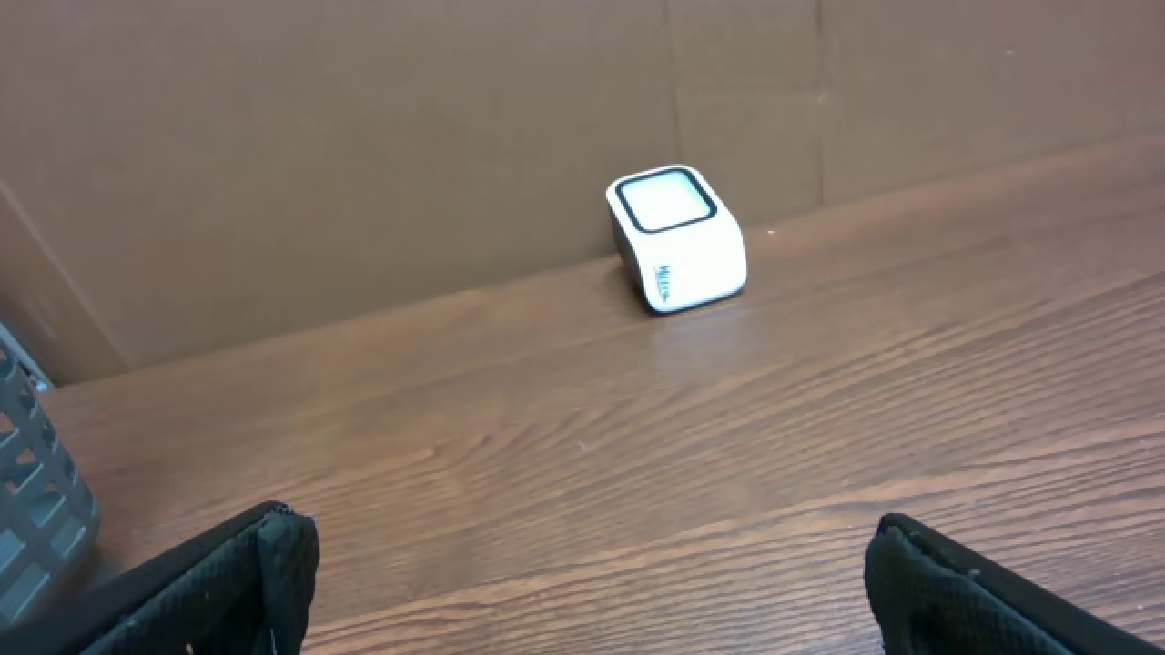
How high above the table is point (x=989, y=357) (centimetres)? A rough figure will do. approximately 0 cm
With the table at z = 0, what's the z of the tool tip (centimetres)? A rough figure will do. approximately 17 cm
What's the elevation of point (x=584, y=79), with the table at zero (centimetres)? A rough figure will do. approximately 17 cm
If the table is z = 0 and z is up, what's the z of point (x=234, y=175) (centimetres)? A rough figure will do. approximately 16 cm
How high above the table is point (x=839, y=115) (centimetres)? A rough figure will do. approximately 9 cm
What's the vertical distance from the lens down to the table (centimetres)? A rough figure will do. approximately 25 cm
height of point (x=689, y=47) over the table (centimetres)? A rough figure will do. approximately 18 cm
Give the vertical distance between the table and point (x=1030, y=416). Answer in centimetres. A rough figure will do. approximately 0 cm
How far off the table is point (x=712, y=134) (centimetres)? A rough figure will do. approximately 10 cm
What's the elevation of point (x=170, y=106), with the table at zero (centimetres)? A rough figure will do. approximately 23 cm
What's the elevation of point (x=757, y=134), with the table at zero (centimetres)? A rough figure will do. approximately 9 cm
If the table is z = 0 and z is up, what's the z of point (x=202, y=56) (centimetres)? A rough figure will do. approximately 26 cm
